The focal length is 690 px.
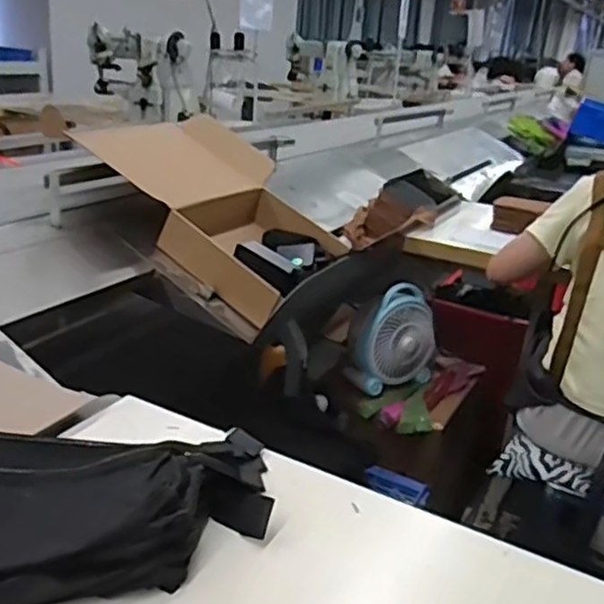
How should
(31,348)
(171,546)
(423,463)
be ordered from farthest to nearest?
(31,348) > (423,463) > (171,546)

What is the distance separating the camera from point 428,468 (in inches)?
61.81

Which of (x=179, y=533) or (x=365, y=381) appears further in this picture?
(x=365, y=381)

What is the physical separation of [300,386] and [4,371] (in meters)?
0.772

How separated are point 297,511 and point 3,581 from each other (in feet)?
0.836

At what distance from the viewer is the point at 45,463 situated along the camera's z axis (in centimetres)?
58.7

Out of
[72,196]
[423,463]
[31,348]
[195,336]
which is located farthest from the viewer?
[195,336]

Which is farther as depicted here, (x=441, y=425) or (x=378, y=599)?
(x=441, y=425)

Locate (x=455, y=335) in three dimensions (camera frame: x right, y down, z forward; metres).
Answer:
(0.493, 0.108, 2.245)

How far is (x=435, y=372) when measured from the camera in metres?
1.836

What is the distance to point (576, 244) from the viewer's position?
4.400 feet

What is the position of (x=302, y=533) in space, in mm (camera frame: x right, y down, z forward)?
(0, 202, 594)

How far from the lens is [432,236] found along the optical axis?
1.777 m

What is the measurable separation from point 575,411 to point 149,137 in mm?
1026

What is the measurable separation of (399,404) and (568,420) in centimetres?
43.6

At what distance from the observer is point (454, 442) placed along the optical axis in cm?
211.2

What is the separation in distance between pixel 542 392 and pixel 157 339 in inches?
57.82

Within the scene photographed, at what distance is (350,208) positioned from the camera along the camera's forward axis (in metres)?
2.043

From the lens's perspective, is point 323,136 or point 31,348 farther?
point 323,136

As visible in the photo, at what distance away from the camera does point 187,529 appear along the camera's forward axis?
0.526 metres

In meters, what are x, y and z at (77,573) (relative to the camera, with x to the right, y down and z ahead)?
(-0.165, 0.199, 0.488)

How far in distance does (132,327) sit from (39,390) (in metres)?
1.494

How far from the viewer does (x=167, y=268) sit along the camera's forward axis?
4.199 feet
